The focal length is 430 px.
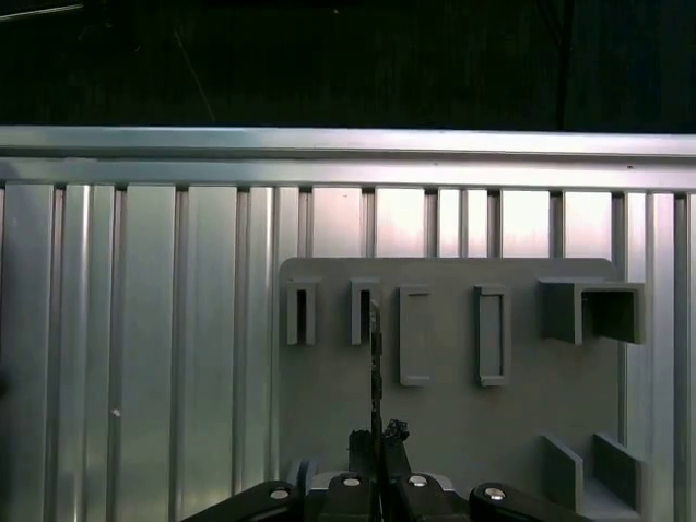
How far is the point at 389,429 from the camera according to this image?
15.4 centimetres

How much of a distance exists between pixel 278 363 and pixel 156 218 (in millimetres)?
119

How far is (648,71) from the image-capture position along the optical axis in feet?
3.66

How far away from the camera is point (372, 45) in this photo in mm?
1107

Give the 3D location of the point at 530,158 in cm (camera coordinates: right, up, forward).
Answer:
(11.5, 6.5, 27.4)

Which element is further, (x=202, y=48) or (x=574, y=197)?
(x=202, y=48)

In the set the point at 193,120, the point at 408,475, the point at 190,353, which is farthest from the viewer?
the point at 193,120

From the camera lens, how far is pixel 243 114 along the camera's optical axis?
1098mm

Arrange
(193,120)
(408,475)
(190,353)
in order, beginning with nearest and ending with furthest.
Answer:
(408,475), (190,353), (193,120)

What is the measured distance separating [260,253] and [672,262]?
260 millimetres

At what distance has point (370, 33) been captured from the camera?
3.640 ft

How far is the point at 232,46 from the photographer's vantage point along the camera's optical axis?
110.7 cm

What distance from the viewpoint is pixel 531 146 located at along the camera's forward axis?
0.27m

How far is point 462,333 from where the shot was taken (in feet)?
0.86

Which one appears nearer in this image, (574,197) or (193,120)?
(574,197)

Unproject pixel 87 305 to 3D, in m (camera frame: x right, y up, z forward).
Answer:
(-0.164, -0.028, 0.270)

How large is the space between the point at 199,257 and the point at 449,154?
17.0cm

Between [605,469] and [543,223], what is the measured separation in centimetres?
14.9

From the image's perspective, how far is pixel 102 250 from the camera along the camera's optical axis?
27.1 cm

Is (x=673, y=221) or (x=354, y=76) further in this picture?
(x=354, y=76)

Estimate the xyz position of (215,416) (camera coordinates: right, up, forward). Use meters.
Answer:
(-0.083, -0.097, 0.268)

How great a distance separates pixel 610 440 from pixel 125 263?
1.025ft

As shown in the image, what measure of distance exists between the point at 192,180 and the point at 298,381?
142 mm
